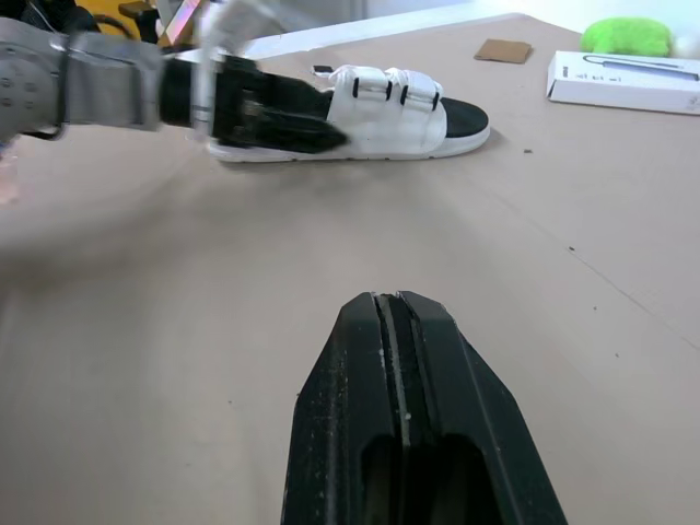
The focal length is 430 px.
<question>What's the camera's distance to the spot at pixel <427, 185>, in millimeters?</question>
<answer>364</answer>
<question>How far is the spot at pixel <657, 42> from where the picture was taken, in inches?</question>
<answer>21.5</answer>
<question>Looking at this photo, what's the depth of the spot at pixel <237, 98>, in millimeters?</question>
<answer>316</answer>
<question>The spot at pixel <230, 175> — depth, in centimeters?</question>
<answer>38.4</answer>
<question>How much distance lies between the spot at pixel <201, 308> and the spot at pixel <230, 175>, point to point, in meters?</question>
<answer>0.159</answer>
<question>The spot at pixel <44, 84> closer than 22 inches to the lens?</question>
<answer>yes</answer>
